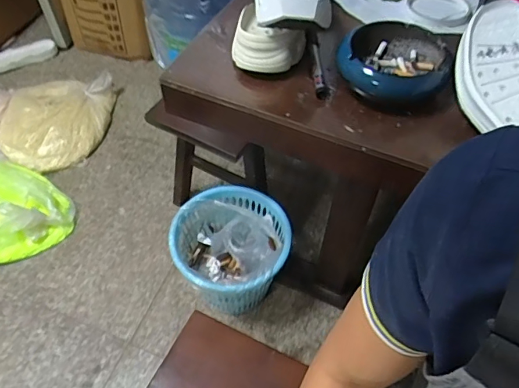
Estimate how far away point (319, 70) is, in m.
0.61
